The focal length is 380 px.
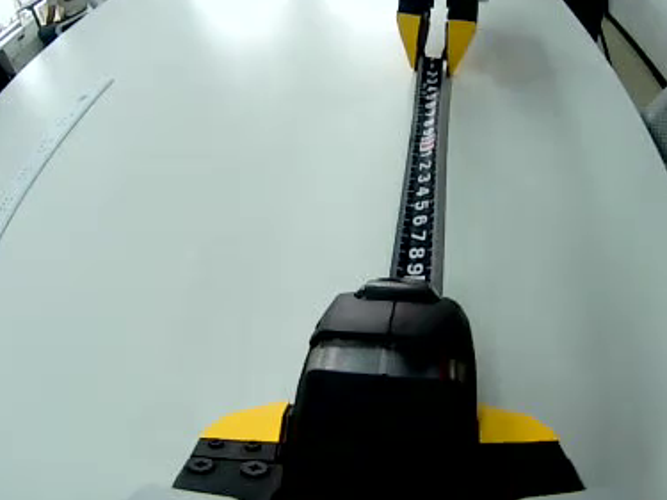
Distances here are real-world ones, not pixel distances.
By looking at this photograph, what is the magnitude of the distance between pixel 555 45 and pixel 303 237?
0.32 meters

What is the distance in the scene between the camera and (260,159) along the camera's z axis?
0.25m

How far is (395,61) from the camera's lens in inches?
11.61

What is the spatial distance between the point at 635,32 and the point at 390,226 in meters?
2.45

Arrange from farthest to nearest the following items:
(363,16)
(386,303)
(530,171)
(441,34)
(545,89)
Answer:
(363,16) > (441,34) > (545,89) > (530,171) > (386,303)

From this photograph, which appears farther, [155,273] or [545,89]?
[545,89]

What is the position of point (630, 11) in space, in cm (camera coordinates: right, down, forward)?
(172.2, -146.0, 137.9)

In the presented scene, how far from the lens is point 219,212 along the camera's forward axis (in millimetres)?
225

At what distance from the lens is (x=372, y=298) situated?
0.320ft

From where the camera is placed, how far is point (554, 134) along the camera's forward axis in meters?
0.22

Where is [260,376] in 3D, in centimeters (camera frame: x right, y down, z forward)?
(-3.5, 5.8, 16.6)

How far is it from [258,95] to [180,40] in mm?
241

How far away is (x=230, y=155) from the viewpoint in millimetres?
254

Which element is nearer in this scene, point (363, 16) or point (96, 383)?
point (96, 383)

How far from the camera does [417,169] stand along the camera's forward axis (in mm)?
210

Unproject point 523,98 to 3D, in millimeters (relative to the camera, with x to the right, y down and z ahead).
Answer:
(144, -118, 247)

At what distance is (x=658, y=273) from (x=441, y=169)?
146 mm

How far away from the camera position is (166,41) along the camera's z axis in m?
0.42

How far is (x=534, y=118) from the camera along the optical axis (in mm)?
233

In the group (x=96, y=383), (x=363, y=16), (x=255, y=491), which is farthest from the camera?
(x=363, y=16)

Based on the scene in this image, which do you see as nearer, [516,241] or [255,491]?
[255,491]

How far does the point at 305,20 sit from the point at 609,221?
1.235ft

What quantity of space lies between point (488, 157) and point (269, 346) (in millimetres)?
170
